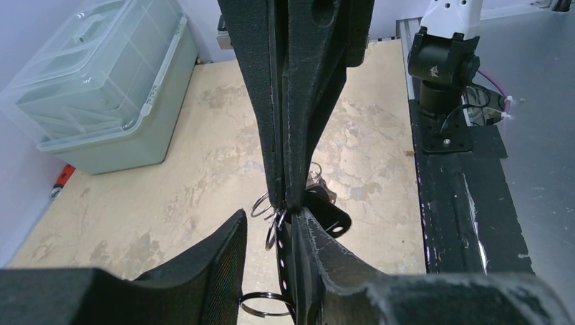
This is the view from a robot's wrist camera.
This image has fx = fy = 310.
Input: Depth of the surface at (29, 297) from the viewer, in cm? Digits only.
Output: 3.2
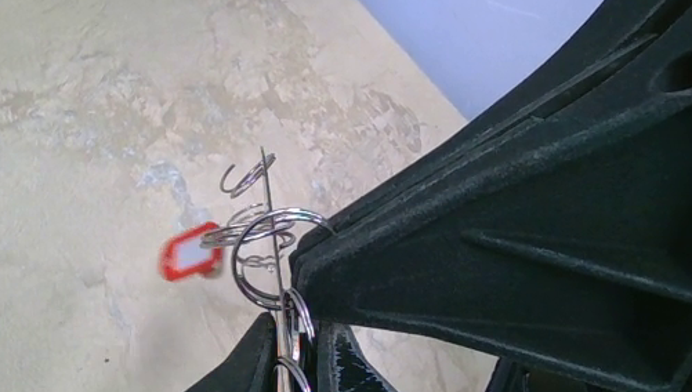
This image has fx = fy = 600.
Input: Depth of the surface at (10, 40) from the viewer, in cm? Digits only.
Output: 36.5
